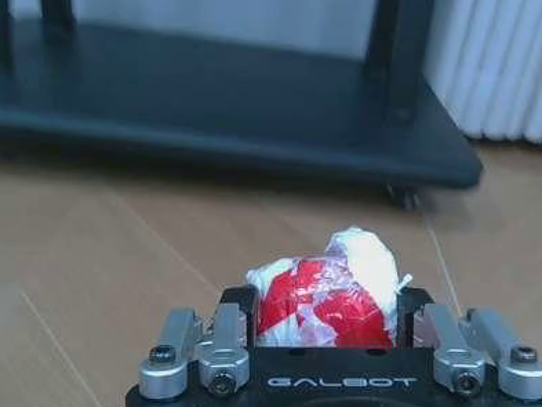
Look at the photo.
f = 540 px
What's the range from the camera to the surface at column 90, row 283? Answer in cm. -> Approximately 42.6cm.
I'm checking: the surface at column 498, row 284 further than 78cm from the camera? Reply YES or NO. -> NO
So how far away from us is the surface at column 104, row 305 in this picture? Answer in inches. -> Roughly 16.0in.
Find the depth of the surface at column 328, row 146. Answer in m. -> It's about 0.532m away.
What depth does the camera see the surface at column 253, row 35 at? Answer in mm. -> Close to 852mm.
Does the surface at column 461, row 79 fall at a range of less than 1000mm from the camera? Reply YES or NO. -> YES
